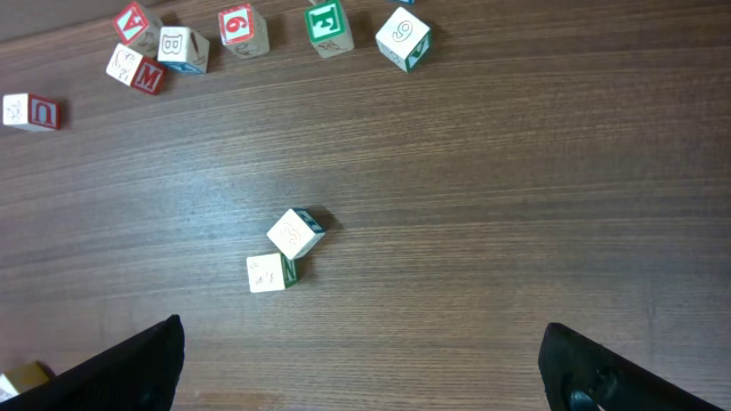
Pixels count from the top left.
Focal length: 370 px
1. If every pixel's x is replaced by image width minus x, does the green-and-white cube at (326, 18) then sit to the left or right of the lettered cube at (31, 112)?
left
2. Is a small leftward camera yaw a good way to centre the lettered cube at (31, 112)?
yes
